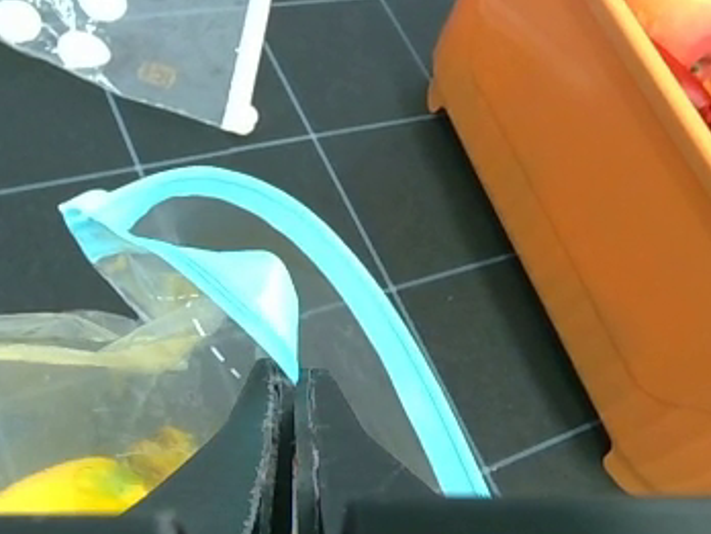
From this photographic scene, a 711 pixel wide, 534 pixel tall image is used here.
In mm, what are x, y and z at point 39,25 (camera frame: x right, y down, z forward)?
(-176, -134, 441)

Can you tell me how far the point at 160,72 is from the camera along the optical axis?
18.13 inches

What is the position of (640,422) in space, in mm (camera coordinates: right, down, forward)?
(141, 77, 403)

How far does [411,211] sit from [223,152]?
115 mm

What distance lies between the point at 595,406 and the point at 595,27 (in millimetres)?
195

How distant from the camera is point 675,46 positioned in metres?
0.53

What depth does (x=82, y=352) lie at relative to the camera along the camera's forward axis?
34.6 cm

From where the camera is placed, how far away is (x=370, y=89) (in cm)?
52.0

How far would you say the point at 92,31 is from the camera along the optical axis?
1.491 ft

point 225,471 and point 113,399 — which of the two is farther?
point 113,399

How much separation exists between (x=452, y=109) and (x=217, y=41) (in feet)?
0.49

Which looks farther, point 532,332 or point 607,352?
point 532,332

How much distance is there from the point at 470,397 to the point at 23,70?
30.1cm

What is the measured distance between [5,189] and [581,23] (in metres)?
0.29

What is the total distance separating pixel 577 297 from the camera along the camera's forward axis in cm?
42.4

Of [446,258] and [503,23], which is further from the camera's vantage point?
[446,258]

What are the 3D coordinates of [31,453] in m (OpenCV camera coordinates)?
(-0.133, 0.076, 0.320)

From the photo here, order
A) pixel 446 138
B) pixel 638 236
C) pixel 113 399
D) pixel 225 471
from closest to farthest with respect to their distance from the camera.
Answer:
pixel 225 471 < pixel 113 399 < pixel 638 236 < pixel 446 138

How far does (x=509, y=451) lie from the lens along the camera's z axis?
41.7cm

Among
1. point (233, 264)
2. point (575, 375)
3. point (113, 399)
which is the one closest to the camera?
point (233, 264)

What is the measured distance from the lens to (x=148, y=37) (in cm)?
46.9

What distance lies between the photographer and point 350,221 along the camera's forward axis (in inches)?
18.08

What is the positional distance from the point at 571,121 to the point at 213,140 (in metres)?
0.19
